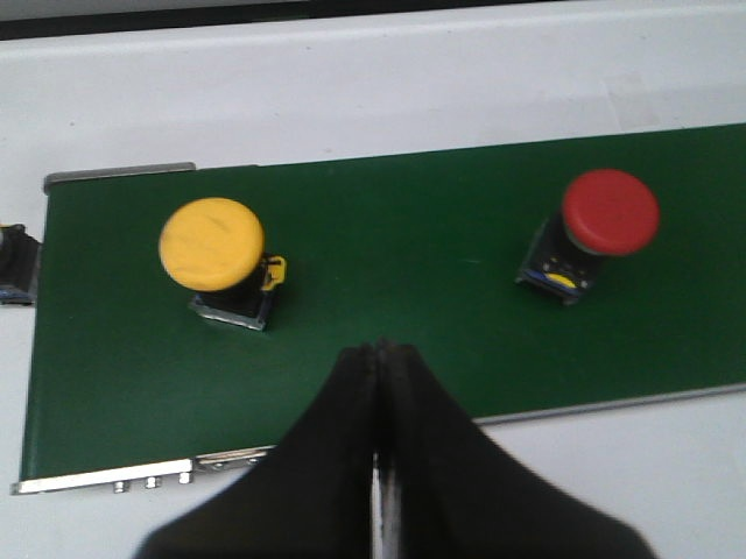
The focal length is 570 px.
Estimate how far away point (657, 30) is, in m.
0.446
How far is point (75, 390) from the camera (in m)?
0.264
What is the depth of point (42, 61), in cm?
40.8
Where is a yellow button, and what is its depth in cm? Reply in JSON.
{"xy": [211, 245], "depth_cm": 22.7}
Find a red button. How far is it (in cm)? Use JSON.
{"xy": [610, 210], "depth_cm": 23.5}
